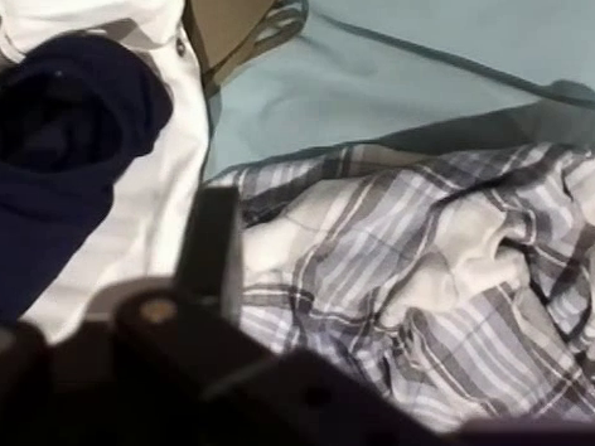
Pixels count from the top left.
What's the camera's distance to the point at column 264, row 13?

around 45.2 cm

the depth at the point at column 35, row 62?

around 42.9 cm

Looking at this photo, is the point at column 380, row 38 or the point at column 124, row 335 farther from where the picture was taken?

the point at column 380, row 38

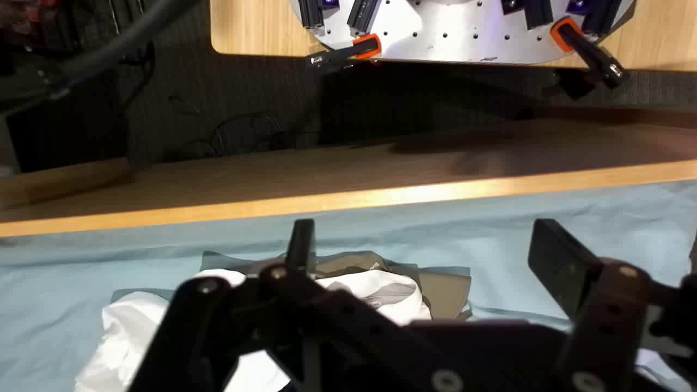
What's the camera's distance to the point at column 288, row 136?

around 145.4 cm

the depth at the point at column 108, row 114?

around 157.5 cm

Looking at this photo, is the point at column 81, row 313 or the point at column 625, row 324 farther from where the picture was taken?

the point at column 81, row 313

